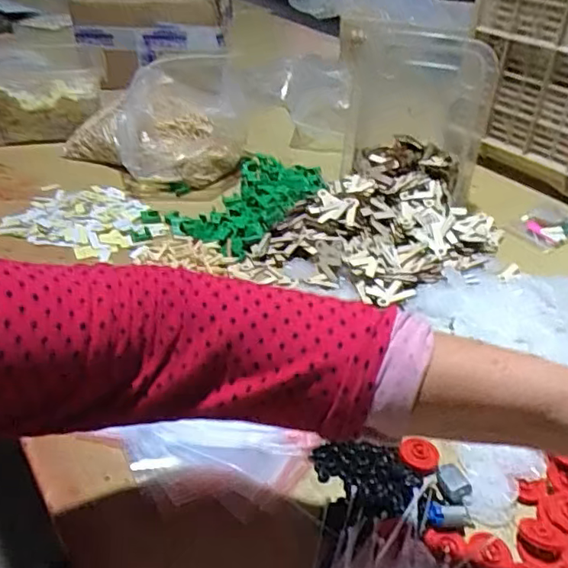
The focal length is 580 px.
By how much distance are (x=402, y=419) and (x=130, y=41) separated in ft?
3.510

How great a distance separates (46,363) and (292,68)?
3.270 feet

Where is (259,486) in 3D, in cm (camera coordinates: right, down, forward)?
(-2.0, 16.0, 46.0)

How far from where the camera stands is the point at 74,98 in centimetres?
97.0

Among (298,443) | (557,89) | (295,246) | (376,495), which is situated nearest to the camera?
(376,495)

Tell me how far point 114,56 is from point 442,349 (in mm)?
1117

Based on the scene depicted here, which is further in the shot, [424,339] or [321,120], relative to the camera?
[321,120]

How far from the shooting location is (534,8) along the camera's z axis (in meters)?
0.844

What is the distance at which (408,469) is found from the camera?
0.474 m

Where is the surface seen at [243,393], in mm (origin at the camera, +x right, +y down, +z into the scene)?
(-22, 61, 323)

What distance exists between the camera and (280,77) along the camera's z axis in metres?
1.172

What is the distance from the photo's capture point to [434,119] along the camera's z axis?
3.238 ft

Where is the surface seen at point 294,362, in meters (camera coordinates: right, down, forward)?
(0.006, 0.042, 0.314)

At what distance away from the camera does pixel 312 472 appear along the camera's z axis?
475 mm

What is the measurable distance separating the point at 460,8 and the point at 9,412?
1.390 meters

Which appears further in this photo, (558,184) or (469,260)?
(558,184)

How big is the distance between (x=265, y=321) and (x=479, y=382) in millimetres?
118

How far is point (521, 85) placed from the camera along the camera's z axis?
893mm

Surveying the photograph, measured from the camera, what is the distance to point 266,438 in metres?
0.492

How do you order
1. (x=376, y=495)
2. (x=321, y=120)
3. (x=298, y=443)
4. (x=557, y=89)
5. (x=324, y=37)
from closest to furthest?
(x=376, y=495), (x=298, y=443), (x=557, y=89), (x=321, y=120), (x=324, y=37)

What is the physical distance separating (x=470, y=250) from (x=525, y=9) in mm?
389

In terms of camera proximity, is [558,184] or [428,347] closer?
[428,347]

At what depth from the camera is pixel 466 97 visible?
36.48 inches
